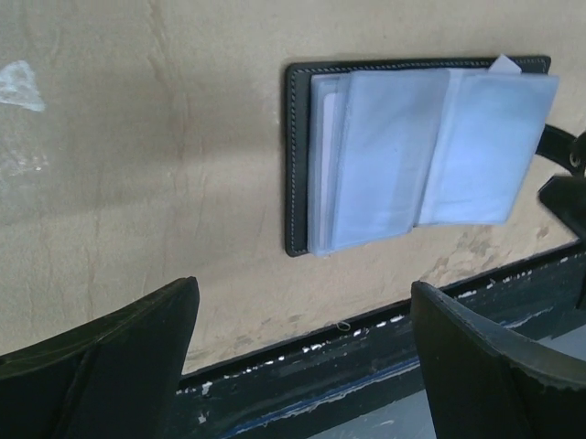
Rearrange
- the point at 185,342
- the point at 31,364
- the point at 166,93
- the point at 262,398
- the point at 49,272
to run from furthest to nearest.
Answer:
the point at 262,398, the point at 49,272, the point at 166,93, the point at 185,342, the point at 31,364

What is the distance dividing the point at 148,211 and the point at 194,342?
0.095 m

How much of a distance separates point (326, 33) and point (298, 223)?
0.094m

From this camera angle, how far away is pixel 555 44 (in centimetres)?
21.5

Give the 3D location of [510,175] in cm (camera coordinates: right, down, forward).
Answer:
(13.0, -2.7, 22.5)

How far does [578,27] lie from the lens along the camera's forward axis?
0.215m

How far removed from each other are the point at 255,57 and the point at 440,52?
9.6 cm

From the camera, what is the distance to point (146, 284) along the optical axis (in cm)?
20.7

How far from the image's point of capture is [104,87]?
154 mm

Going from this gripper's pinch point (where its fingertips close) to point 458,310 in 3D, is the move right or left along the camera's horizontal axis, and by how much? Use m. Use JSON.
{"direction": "right", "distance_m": 0.043}

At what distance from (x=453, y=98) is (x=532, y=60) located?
0.194ft

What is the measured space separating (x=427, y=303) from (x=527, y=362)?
52 mm

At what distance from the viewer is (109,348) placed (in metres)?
0.088

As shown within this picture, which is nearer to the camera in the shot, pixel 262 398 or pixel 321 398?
pixel 262 398

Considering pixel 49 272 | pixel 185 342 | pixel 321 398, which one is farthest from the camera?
pixel 321 398

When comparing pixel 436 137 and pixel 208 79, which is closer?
pixel 208 79

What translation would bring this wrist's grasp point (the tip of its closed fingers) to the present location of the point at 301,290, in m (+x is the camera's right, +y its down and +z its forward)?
(0.002, 0.019, 0.101)

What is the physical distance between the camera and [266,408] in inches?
11.63

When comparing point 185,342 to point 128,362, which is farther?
point 185,342

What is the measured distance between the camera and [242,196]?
0.651 ft

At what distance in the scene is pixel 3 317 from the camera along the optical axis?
7.45 inches

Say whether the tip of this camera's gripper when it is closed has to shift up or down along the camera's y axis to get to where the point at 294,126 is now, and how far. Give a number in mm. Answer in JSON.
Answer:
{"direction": "up", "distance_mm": 68}

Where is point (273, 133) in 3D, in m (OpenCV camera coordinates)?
(-0.009, -0.041, 0.186)

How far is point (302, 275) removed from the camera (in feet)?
0.794

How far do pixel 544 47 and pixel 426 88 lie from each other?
3.50 inches

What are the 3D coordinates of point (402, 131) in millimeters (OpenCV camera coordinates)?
(56, -45, 198)

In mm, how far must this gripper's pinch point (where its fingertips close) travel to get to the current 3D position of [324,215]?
65
